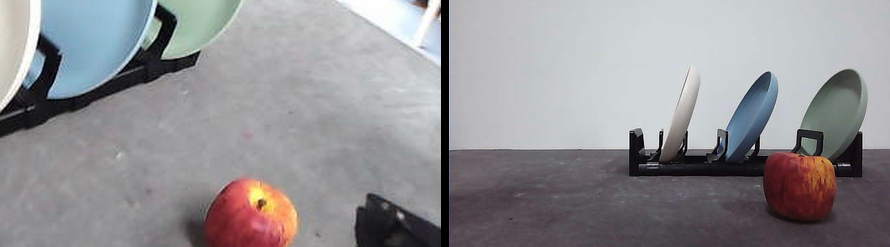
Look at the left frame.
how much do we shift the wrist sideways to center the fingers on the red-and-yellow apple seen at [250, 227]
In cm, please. right by 7.4
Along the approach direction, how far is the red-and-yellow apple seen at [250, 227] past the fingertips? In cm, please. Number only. 29.4
